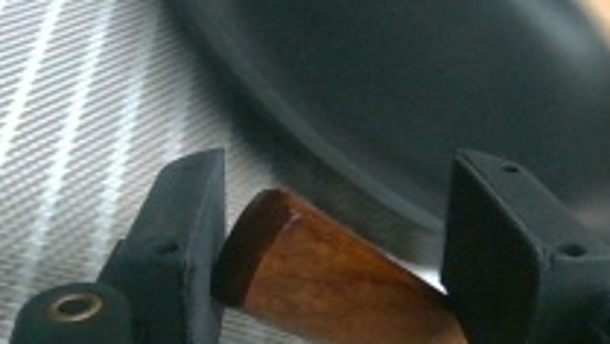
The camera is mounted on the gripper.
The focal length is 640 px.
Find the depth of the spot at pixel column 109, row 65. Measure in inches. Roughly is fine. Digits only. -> 7
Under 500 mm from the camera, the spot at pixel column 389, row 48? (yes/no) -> Yes.
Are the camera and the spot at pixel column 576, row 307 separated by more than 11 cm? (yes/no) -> No.
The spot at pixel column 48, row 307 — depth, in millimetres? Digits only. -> 68
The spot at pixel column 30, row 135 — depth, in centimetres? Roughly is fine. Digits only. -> 14
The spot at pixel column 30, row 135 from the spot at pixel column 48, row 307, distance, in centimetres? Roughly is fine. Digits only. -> 9
